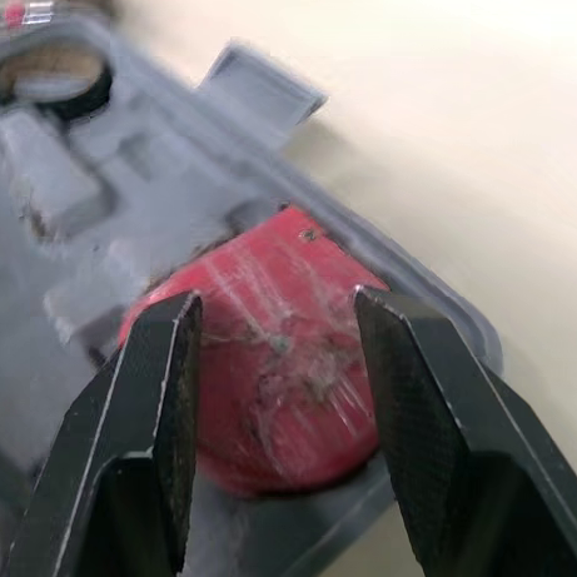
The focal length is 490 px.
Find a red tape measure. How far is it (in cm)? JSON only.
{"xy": [267, 389], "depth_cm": 9.4}
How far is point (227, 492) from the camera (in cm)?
9.4
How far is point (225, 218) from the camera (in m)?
0.143
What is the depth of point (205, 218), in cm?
14.3
